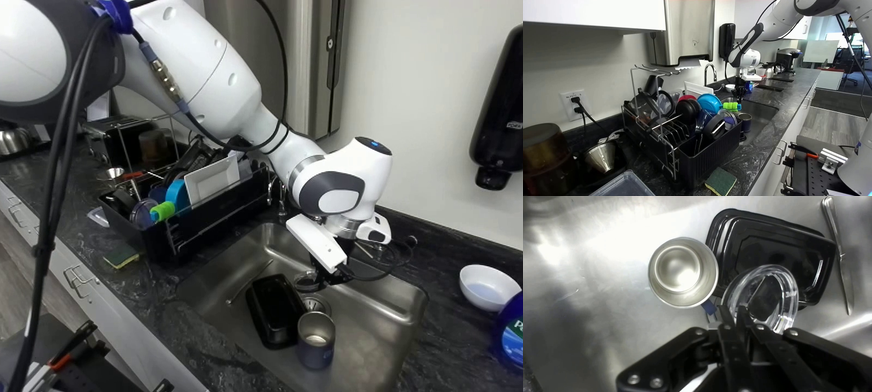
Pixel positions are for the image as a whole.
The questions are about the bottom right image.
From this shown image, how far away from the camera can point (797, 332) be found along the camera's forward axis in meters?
0.120

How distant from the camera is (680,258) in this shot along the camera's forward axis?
336mm

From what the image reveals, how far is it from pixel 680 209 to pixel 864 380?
1.015 ft

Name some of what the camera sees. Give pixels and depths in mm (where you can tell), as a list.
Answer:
- black slider (765, 299)
- black Tupperware (776, 247): 303 mm
- knife (839, 253)
- travel mug (682, 273): 342 mm

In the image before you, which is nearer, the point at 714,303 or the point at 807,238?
the point at 807,238

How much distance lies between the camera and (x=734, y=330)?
123 millimetres

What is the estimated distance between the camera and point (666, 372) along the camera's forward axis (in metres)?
0.089

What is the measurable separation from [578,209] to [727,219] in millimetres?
224

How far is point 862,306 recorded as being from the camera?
1.294ft

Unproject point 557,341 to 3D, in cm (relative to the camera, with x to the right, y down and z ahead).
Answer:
(-22.6, 7.5, 32.1)

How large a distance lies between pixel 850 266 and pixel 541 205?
52.6cm

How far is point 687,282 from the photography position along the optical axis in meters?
0.344

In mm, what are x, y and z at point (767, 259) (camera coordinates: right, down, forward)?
(107, -54, 306)

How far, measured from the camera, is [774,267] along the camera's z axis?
0.633 ft

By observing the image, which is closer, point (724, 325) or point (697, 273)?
point (724, 325)

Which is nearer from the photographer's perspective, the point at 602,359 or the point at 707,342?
the point at 707,342

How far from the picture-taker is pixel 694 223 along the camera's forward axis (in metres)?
0.329

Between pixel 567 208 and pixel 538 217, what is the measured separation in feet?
0.141
